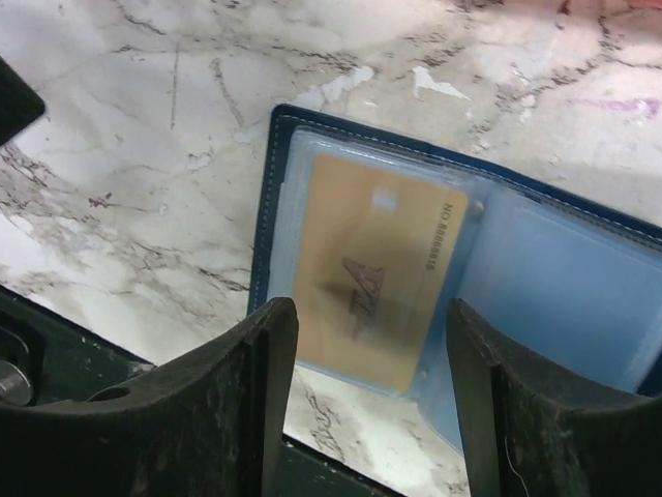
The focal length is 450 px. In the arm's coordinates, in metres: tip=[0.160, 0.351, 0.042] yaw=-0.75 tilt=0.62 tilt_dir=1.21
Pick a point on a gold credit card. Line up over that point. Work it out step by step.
Gold credit card: pixel (379, 269)
Spot straight below the gripper: (380, 293)
Offset right in the image: about 0.000 m
Offset up in the image: about 0.009 m
Image right, in the arm's axes = (cos(yaw), sin(yaw)) = (cos(-0.75), sin(-0.75)) = (0.732, -0.682)
Image up, in the arm's axes = (-sin(yaw), cos(yaw)) = (0.682, 0.732)
Move = offset right * image right + offset up * image up = 0.000 * (0.732, -0.682) + 0.009 * (0.682, 0.732) = (0.006, 0.007) m
New position = tip + move = (0.160, 0.351) + (0.006, 0.007) = (0.166, 0.358) m
Distance to move = sqrt(0.006^2 + 0.007^2) = 0.009 m
Lined up before the move (within 0.02 m)? 0.009 < 0.02, so yes
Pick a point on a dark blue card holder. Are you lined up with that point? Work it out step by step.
Dark blue card holder: pixel (503, 269)
Spot straight below the gripper: (380, 293)
Offset right in the image: about 0.041 m
Offset up in the image: about 0.013 m
Image right, in the arm's axes = (cos(yaw), sin(yaw)) = (cos(-0.75), sin(-0.75)) = (0.732, -0.682)
Image up, in the arm's axes = (-sin(yaw), cos(yaw)) = (0.682, 0.732)
Move = offset right * image right + offset up * image up = 0.041 * (0.732, -0.682) + 0.013 * (0.682, 0.732) = (0.039, -0.018) m
New position = tip + move = (0.160, 0.351) + (0.039, -0.018) = (0.199, 0.333) m
Distance to move = sqrt(0.039^2 + (-0.018)^2) = 0.043 m
Lined up (within 0.02 m)? 0.043 >= 0.02, so no
